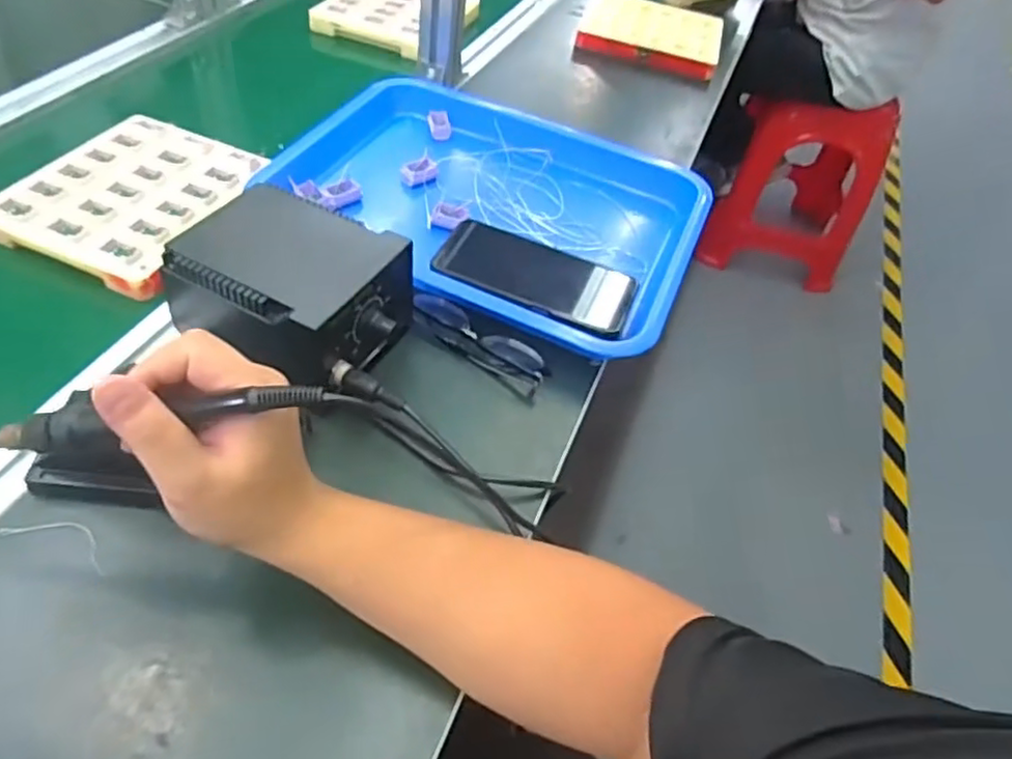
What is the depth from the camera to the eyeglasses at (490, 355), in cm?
57.4
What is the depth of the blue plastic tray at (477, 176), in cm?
69.6
